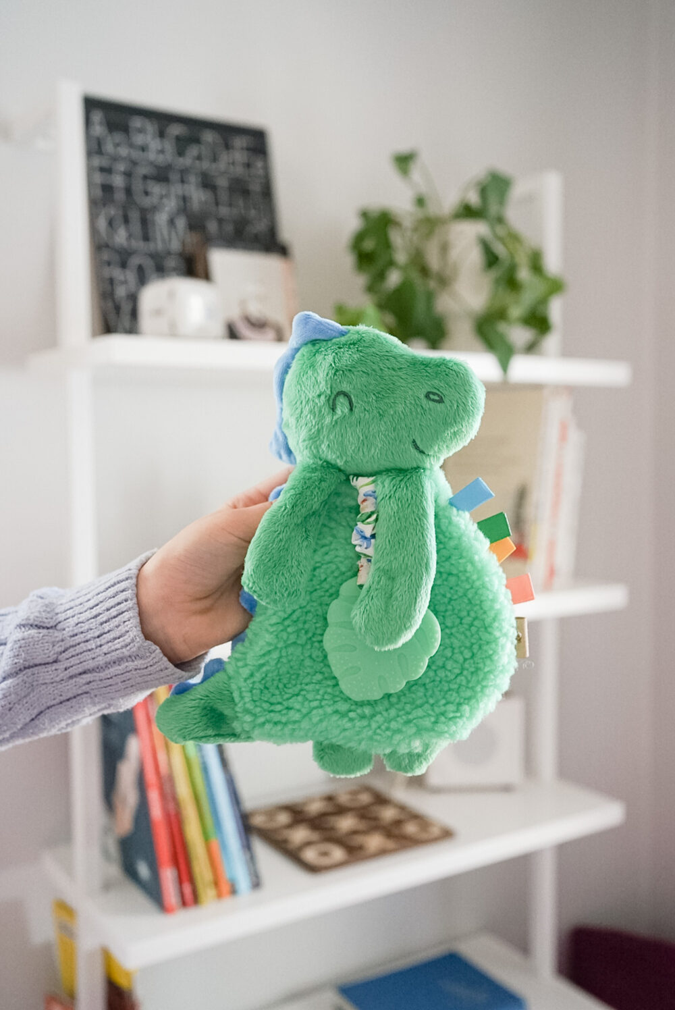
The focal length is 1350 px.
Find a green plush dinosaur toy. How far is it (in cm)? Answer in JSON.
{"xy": [379, 595], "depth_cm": 74.4}
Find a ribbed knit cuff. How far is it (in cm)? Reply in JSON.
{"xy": [116, 635], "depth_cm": 88.3}
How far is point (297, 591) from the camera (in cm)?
77.5
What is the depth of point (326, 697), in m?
0.777
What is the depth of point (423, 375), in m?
0.777
